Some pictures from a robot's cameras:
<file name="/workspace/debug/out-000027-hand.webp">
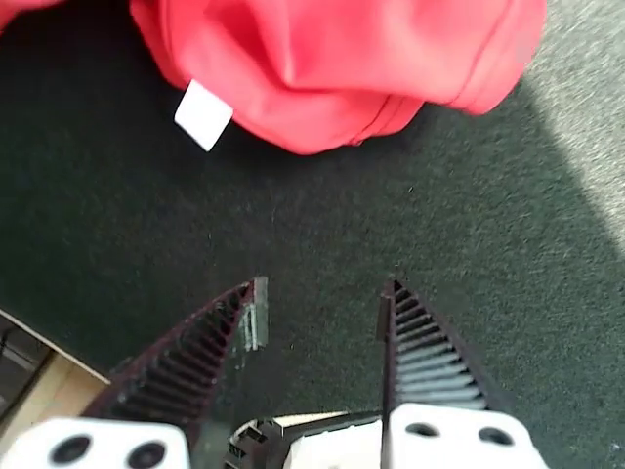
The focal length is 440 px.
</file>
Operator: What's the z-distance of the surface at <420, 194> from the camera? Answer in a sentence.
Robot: Looking through the camera, the surface at <420, 194> is about 0.192 m away.
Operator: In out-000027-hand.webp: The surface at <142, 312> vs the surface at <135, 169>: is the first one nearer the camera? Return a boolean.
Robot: False
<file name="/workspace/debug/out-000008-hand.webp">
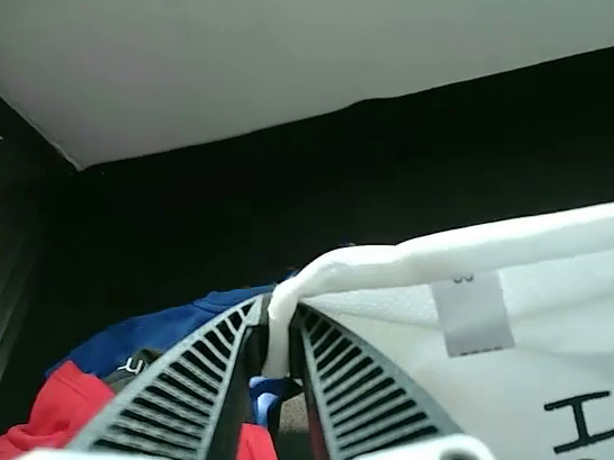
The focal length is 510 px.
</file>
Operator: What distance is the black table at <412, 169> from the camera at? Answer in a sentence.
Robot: The z-distance from the camera to the black table at <412, 169> is 0.495 m.
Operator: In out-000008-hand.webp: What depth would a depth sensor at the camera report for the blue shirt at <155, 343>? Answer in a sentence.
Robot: The blue shirt at <155, 343> appears at a camera distance of 0.455 m.
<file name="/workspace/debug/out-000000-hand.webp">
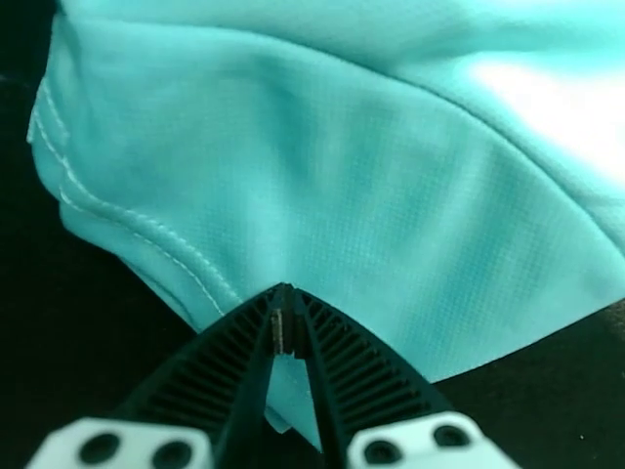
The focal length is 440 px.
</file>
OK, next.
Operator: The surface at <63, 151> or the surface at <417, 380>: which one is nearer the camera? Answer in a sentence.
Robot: Of the surface at <63, 151> and the surface at <417, 380>, the one in front from the camera's view is the surface at <417, 380>.
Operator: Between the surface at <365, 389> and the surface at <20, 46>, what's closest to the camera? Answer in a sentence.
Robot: Between the surface at <20, 46> and the surface at <365, 389>, the nearer to the camera turns out to be the surface at <365, 389>.
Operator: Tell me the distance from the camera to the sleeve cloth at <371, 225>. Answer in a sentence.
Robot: The distance from the camera to the sleeve cloth at <371, 225> is 0.128 m.
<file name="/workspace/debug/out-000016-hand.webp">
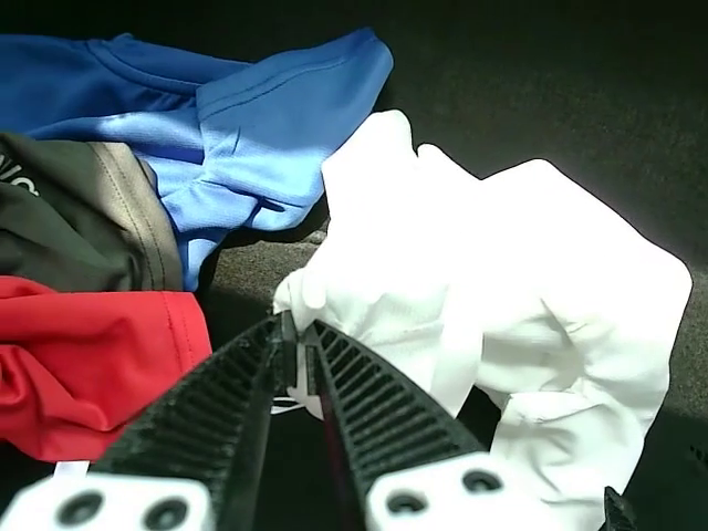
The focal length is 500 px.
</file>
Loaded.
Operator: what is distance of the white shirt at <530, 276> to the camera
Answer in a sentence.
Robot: The camera depth at the white shirt at <530, 276> is 0.203 m.
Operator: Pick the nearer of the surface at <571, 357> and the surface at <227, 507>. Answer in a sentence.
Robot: Between the surface at <227, 507> and the surface at <571, 357>, the nearer to the camera turns out to be the surface at <227, 507>.
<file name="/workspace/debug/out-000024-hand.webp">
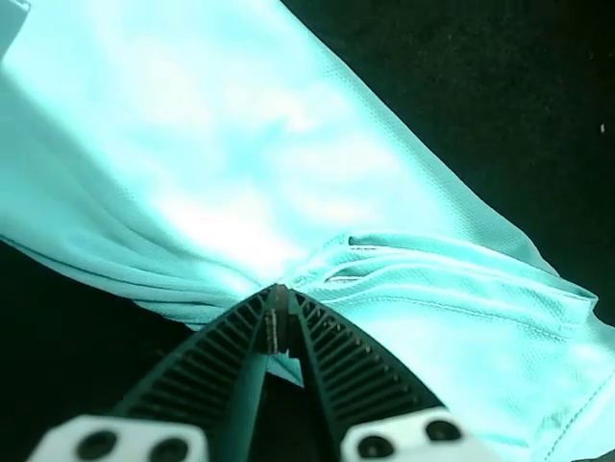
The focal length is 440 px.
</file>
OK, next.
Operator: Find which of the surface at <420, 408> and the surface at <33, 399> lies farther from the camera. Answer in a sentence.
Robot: Comparing the surface at <33, 399> and the surface at <420, 408>, the more distant object is the surface at <33, 399>.
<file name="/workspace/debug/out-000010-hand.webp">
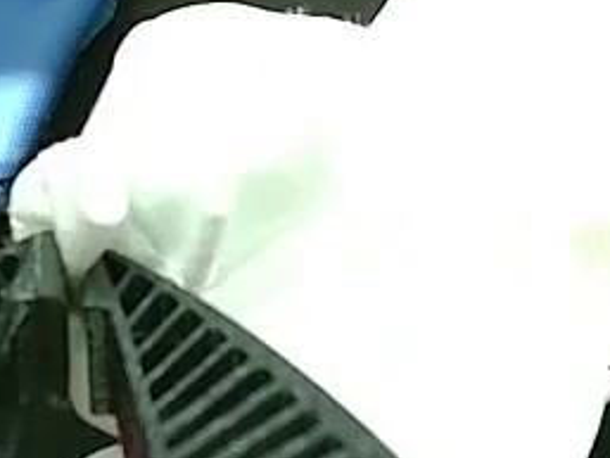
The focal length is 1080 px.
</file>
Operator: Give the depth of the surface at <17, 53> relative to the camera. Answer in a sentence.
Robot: Measured from the camera, the surface at <17, 53> is 0.309 m away.
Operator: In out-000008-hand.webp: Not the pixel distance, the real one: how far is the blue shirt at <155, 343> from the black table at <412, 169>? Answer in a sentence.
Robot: As the crow flies, the blue shirt at <155, 343> to the black table at <412, 169> is 0.287 m.
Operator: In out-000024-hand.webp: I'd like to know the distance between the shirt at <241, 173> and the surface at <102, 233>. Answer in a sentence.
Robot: Going straight from the shirt at <241, 173> to the surface at <102, 233> covers 0.061 m.
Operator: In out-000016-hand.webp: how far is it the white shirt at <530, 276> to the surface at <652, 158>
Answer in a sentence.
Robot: The real-world distance between the white shirt at <530, 276> and the surface at <652, 158> is approximately 0.136 m.
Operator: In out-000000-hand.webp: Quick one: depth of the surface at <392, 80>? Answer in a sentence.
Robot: The distance between the camera and the surface at <392, 80> comes out to 0.113 m.
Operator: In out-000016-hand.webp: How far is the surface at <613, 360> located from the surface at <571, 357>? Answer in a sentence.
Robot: The actual distance between the surface at <613, 360> and the surface at <571, 357> is close to 0.015 m.
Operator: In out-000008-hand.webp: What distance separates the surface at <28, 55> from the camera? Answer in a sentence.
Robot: The distance between the camera and the surface at <28, 55> comes out to 0.513 m.
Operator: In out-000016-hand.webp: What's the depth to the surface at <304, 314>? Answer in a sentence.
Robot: The camera sees the surface at <304, 314> at a depth of 0.142 m.
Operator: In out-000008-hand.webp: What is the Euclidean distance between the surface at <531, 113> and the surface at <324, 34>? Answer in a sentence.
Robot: The surface at <324, 34> lies at a distance from the surface at <531, 113> of about 0.209 m.
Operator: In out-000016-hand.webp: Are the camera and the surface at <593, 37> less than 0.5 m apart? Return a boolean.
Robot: True
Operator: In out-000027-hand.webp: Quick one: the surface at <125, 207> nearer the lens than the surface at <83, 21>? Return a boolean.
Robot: False
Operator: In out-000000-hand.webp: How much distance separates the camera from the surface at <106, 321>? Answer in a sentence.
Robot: In camera coordinates, the surface at <106, 321> has a depth of 0.139 m.
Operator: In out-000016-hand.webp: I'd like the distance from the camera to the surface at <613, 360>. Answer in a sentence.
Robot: The picture puts the surface at <613, 360> at a depth of 0.196 m.
